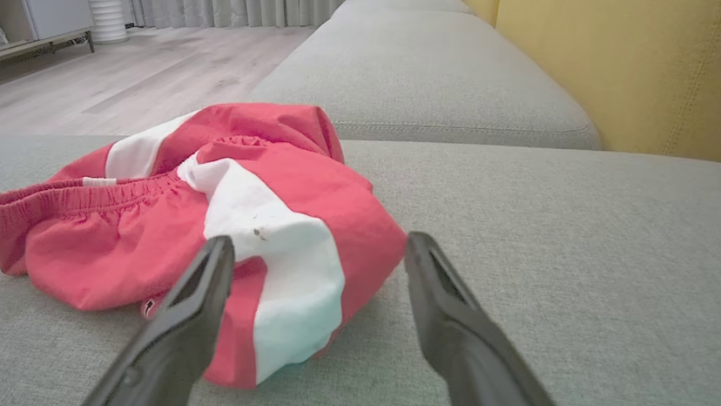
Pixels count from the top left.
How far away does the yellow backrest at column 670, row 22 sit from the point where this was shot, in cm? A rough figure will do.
55 centimetres
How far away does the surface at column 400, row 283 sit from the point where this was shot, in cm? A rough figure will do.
25 centimetres
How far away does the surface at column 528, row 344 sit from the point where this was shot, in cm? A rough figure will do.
22 centimetres
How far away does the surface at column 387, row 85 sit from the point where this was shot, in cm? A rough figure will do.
69 centimetres
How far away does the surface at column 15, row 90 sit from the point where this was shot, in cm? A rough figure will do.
195 centimetres
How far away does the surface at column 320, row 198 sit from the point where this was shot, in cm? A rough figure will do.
19 centimetres
